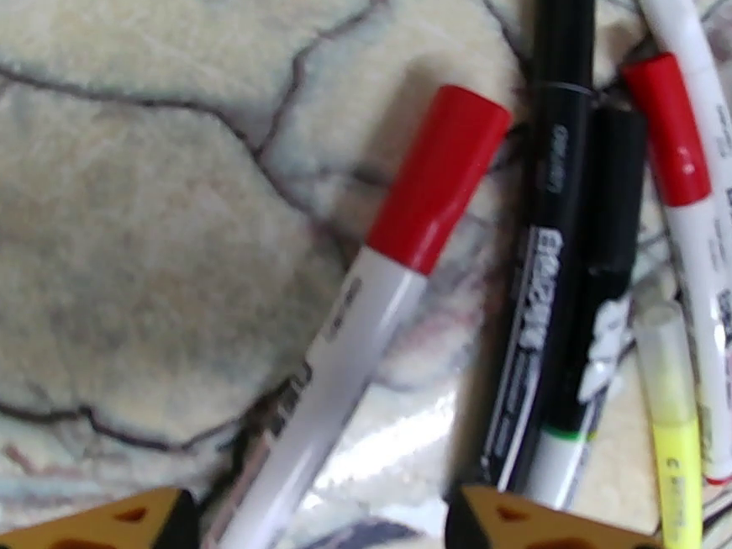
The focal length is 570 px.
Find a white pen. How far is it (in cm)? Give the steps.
Pixel: (339, 361)
Opposite edges: (313, 341), (373, 372)
Apparent span = √((373 − 313)² + (372 − 341)²) = 68 px
Real span ≈ 1.4 cm
Distance = focal length × real span / apparent span = 570 × 1.4 / 68 = 11.7 cm
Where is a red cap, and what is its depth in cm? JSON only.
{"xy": [444, 176], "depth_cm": 10.9}
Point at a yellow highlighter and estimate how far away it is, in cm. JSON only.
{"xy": [674, 428], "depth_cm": 13.1}
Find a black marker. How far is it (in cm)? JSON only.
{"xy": [549, 202], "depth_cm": 11.4}
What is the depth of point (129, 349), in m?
0.120
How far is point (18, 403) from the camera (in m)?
0.118
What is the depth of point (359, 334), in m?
0.114
